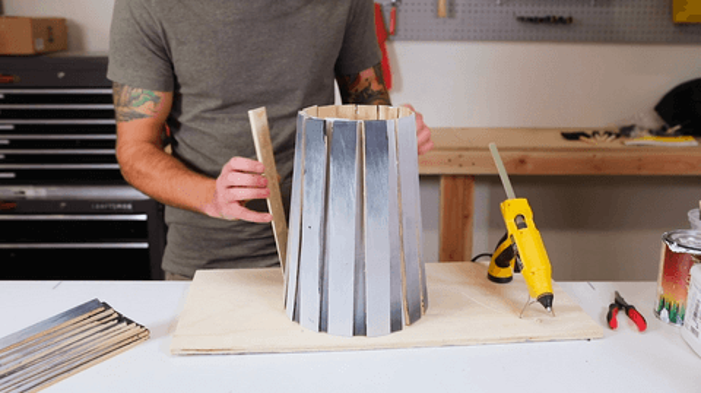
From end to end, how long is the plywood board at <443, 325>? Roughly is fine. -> about 59 centimeters
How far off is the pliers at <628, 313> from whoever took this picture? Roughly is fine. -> about 141 centimeters
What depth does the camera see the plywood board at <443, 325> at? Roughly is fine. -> about 135 centimeters
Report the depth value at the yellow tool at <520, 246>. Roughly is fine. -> about 136 centimeters
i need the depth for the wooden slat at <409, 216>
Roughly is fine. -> about 132 centimeters
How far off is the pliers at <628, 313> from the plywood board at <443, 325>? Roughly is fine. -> about 29 centimeters
